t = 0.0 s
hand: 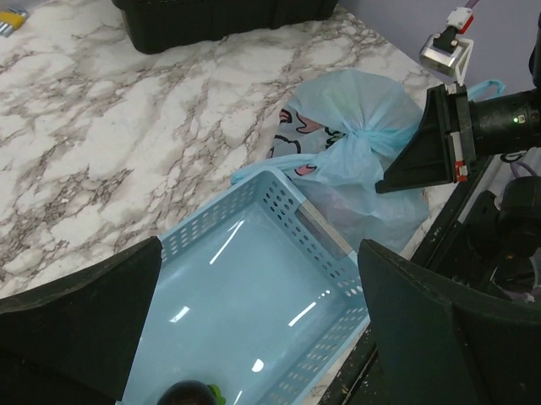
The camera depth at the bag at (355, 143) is thirty-eight centimetres.
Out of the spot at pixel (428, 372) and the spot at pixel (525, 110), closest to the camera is the spot at pixel (428, 372).
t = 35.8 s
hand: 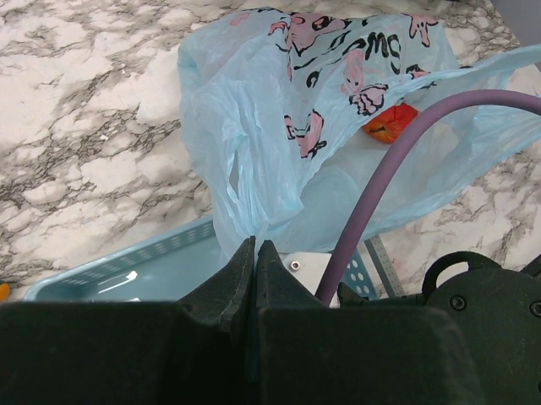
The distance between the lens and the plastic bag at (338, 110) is twenty-four centimetres.
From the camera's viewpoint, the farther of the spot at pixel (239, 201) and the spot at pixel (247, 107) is the spot at pixel (247, 107).
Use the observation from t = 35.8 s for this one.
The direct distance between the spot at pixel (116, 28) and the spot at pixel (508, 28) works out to sixty-one centimetres.
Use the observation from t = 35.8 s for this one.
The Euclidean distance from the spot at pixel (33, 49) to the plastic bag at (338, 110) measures thirty-seven centimetres.
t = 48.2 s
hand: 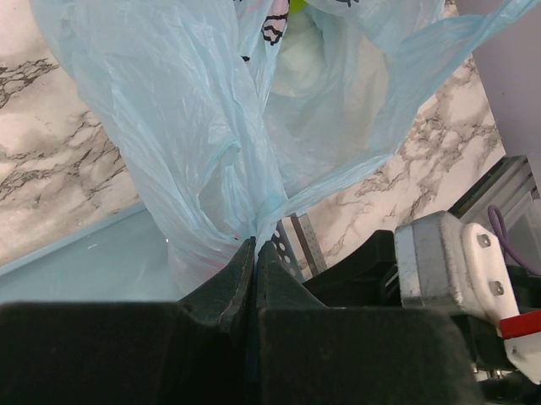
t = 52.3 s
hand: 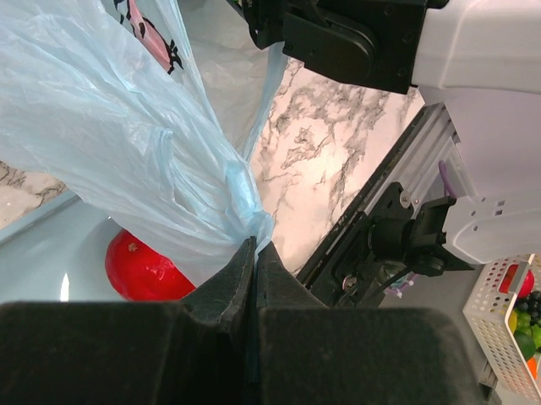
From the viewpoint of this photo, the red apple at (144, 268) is twenty-five centimetres away.
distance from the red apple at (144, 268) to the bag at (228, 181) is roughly thirteen centimetres
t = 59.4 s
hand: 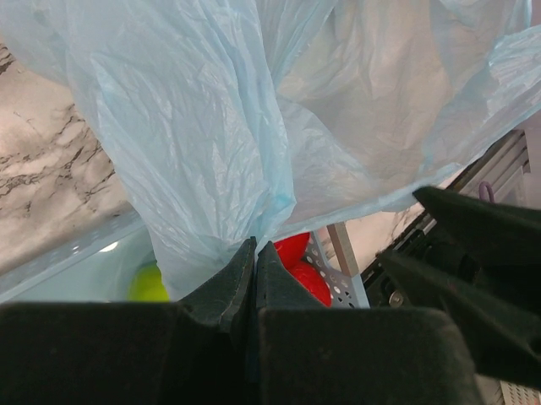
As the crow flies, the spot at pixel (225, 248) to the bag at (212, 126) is six centimetres.
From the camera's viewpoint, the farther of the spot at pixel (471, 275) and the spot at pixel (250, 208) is the spot at pixel (471, 275).
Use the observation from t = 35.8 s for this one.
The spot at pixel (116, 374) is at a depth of three centimetres.
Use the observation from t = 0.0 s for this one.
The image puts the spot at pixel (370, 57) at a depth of sixty-four centimetres.
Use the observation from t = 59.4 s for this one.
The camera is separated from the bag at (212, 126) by sixteen centimetres.
